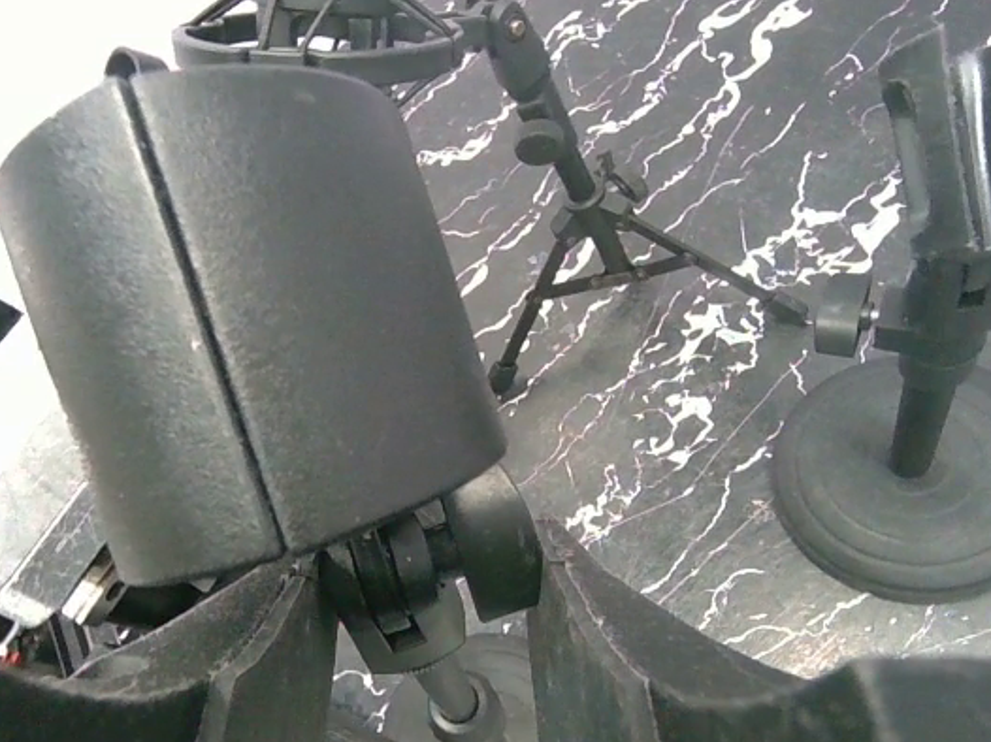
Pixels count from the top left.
Left or right: which way does the black microphone at pixel (245, 313) travel to reach the joint at pixel (471, 539) in this shot? Right
To put the joint at pixel (471, 539) at the black microphone at pixel (245, 313), which way in the frame must it move? Answer with up or down. Up
Is the black microphone at pixel (245, 313) narrow enough to fit between gripper fingers that open to 0.13 metres? Write 1 for yes and 0 for no. 1
